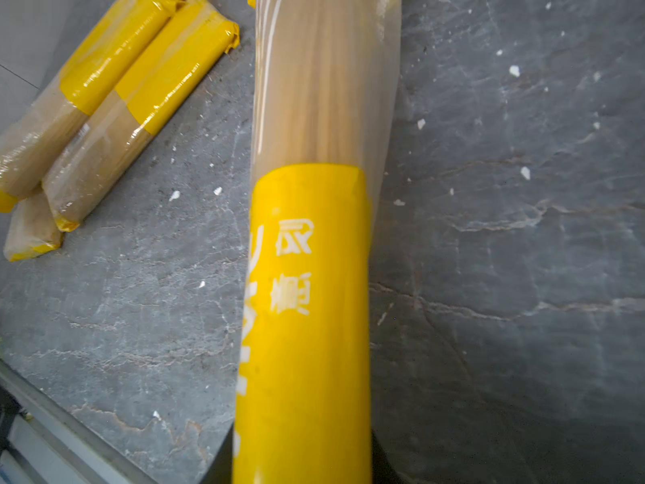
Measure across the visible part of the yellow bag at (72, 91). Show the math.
Actual size ≈ 5.3 cm
Endpoints: (56, 76), (94, 110)
Size in pixels = √((94 − 56)² + (110 − 76)²) = 51 px
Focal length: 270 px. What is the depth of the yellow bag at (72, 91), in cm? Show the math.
Distance = focal length × actual size ÷ size in pixels = 270 × 5.3 ÷ 51 = 28.1 cm
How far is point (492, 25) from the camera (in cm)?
15.7
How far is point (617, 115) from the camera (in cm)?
12.2
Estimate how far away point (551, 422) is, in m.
0.107
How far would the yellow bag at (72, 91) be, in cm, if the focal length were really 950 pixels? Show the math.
Distance = focal length × actual size ÷ size in pixels = 950 × 5.3 ÷ 51 = 98.7 cm
